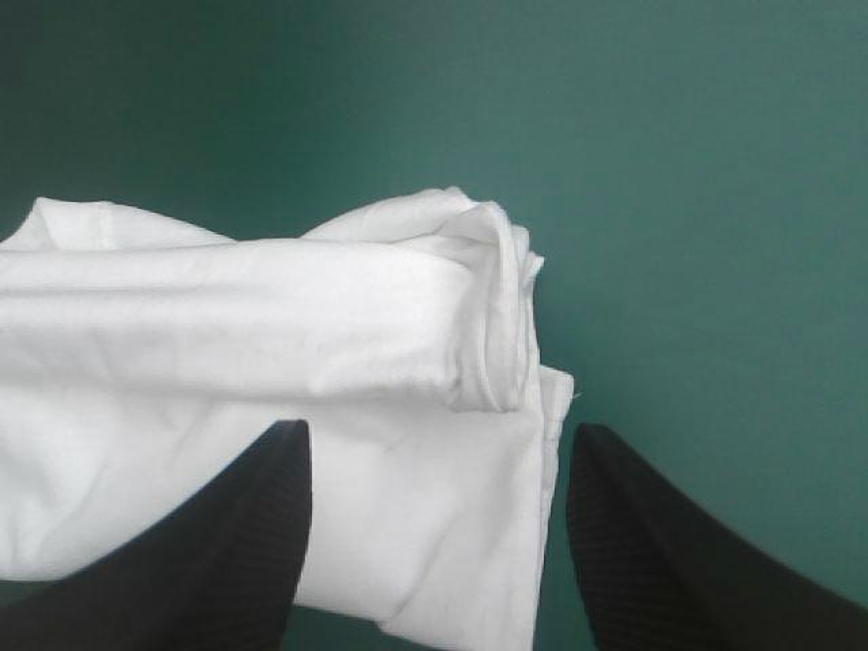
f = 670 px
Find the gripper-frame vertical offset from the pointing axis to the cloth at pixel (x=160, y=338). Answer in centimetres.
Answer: 2.0 cm down
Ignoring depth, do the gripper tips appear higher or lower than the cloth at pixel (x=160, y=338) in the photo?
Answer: lower
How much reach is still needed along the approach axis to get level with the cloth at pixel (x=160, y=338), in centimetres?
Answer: 10.2 cm
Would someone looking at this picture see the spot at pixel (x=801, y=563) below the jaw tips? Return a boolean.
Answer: true
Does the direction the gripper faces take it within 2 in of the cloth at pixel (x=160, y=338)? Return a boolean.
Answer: false
